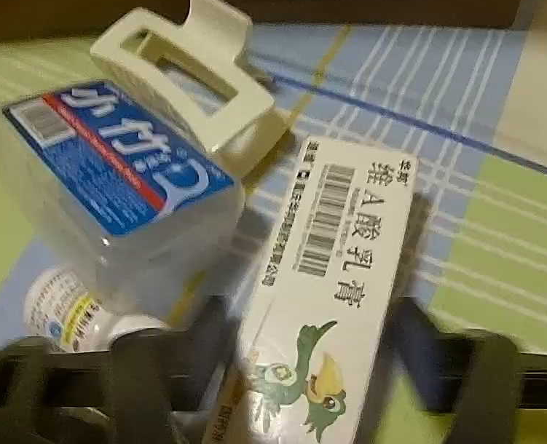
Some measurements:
farther one between pixel (x=459, y=60) and the white ointment carton at (x=333, y=295) ... pixel (x=459, y=60)
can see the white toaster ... NO
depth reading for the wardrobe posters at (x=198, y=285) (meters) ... No wardrobe posters in view
